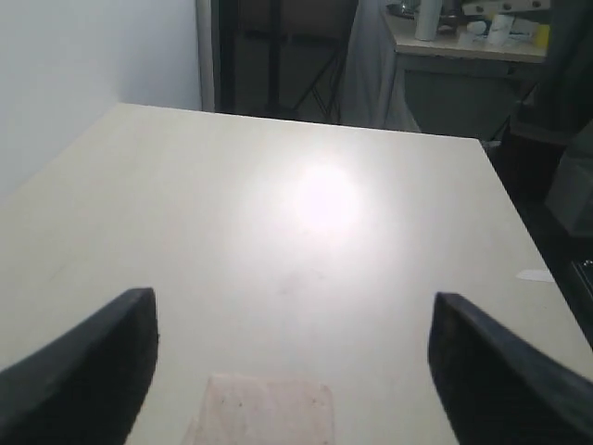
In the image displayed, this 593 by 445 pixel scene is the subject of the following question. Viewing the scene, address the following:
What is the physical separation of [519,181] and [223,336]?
6.644 feet

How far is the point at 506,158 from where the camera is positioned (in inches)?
82.06

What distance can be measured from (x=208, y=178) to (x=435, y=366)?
1.965 ft

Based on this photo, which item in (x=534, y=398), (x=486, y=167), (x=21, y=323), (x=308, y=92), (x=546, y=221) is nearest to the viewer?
(x=534, y=398)

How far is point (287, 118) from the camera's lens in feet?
8.617

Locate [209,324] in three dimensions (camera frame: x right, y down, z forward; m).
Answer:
(-0.084, 0.121, 0.450)

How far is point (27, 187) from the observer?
634mm

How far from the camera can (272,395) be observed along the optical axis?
39.1 centimetres

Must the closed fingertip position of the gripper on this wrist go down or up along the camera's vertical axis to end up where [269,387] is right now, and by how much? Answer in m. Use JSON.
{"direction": "down", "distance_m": 0.128}

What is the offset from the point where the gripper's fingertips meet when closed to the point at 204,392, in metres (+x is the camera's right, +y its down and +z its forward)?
(-0.078, 0.130, 0.270)

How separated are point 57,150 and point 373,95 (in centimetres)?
157.3

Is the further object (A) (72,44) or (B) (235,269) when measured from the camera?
(A) (72,44)

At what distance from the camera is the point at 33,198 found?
2.007 feet

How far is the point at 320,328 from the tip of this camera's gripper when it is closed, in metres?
0.348

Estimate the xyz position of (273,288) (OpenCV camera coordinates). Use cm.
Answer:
(-2.3, 9.5, 49.8)

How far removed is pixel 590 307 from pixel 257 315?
35.7 cm

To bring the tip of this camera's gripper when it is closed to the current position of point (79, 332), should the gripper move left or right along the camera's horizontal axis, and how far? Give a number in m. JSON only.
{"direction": "left", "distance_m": 0.044}

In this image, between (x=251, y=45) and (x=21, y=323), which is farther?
(x=251, y=45)

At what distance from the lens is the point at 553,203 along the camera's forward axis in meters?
2.045

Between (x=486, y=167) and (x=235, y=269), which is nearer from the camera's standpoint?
(x=235, y=269)

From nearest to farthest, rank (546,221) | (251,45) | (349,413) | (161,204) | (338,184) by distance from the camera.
(349,413)
(161,204)
(338,184)
(546,221)
(251,45)

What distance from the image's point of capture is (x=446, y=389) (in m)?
0.110

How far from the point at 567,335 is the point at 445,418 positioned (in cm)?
17.9

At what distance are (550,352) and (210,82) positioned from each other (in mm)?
1251

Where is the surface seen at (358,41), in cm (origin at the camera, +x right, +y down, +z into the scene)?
(30.7, -77.8, 221.9)

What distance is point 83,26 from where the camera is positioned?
0.750m

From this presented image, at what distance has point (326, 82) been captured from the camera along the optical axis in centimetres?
282.8
